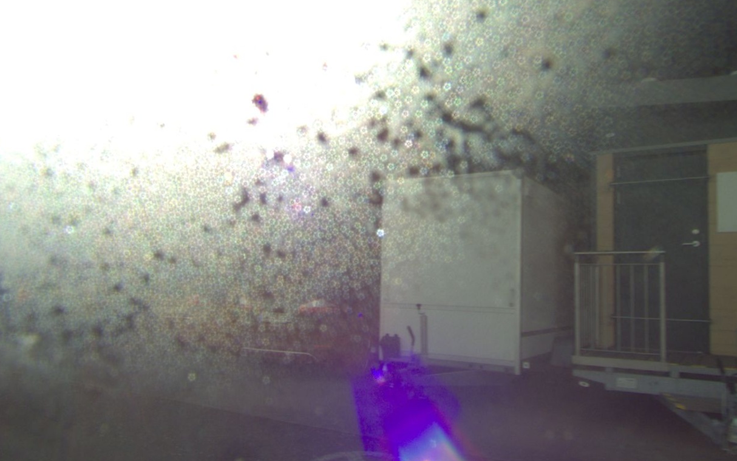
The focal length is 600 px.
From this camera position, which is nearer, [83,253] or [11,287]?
[11,287]

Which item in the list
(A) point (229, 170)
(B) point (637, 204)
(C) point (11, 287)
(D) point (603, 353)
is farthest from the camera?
(A) point (229, 170)

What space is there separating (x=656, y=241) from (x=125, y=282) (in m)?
9.72

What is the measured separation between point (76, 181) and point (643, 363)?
2153 cm

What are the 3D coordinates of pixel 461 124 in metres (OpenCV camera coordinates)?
(2.13, -2.36, 14.10)

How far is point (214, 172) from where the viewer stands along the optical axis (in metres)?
17.8

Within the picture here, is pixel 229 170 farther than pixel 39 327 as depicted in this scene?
Yes

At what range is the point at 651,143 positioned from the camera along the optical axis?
6.27 meters

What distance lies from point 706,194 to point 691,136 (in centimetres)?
56

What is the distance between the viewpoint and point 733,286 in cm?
584

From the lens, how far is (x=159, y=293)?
1018cm

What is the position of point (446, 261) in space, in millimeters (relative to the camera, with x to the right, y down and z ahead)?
(800, 312, 6266)

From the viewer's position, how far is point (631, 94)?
607cm

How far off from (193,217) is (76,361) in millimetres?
18104

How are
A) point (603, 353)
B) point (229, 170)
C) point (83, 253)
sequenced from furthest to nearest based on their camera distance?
1. point (229, 170)
2. point (83, 253)
3. point (603, 353)

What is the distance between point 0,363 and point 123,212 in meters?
21.5

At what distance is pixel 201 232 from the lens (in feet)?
86.1

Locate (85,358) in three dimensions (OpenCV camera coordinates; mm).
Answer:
(-4604, 1990, 9335)

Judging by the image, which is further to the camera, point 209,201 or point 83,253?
point 209,201

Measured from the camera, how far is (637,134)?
6.37m

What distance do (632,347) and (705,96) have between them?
7.91 feet

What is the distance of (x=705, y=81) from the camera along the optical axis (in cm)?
576

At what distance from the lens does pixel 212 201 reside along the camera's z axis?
81.1 ft
